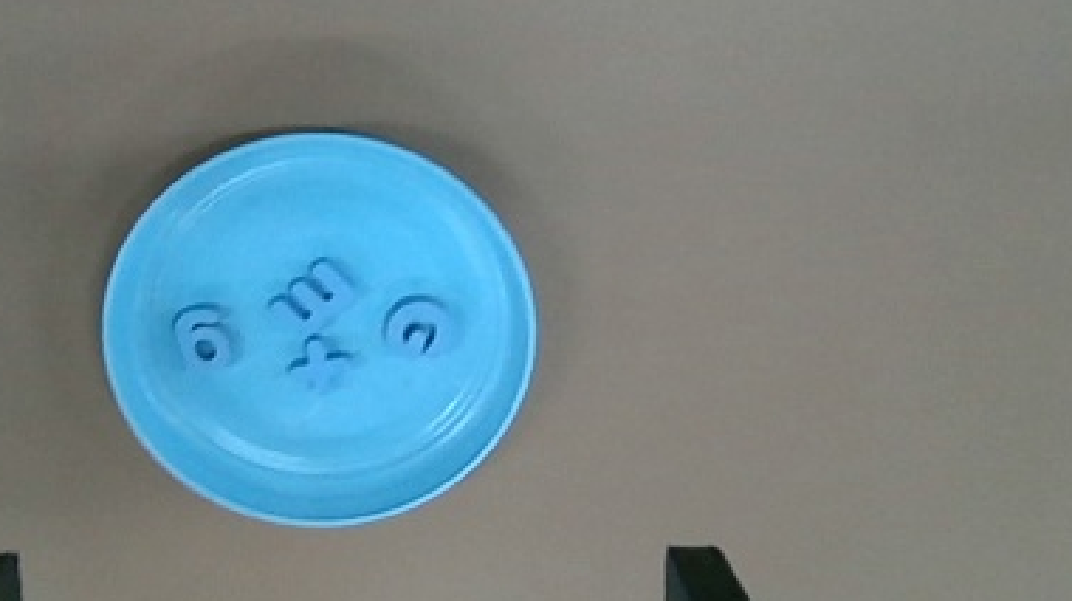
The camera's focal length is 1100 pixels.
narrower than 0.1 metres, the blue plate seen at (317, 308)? No.
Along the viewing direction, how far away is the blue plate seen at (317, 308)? 0.510 metres.
